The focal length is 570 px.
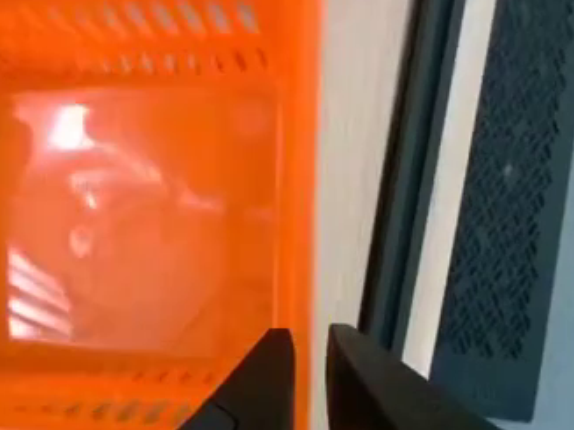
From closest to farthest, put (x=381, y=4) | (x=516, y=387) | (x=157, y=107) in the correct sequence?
(x=157, y=107)
(x=381, y=4)
(x=516, y=387)

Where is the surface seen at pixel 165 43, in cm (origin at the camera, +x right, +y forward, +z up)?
(-3.8, 17.9, 5.4)

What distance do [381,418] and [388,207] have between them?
19.8 cm

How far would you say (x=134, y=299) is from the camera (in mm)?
207

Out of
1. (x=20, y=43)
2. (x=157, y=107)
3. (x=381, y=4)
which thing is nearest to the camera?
(x=20, y=43)

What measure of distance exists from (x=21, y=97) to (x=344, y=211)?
0.137 meters

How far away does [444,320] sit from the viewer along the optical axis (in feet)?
1.917

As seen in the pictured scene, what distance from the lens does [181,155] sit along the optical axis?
0.688 ft

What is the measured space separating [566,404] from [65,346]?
1317 millimetres

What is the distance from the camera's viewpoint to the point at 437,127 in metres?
0.284

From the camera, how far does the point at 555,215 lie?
0.624 meters

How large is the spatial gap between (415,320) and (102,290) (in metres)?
0.152

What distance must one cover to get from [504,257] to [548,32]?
246 mm

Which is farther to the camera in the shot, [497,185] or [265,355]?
[497,185]

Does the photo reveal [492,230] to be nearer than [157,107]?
No

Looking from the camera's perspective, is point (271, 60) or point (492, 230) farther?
point (492, 230)

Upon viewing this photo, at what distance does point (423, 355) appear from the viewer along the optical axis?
0.286 meters

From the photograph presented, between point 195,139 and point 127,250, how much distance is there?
48 millimetres

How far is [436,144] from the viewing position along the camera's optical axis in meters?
0.284

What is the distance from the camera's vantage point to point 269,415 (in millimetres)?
69

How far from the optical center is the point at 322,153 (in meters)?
0.247

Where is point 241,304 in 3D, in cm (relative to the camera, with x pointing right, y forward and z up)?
(-1.7, 20.4, -3.3)

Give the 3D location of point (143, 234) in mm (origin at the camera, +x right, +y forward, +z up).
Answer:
(-54, 209, -7)
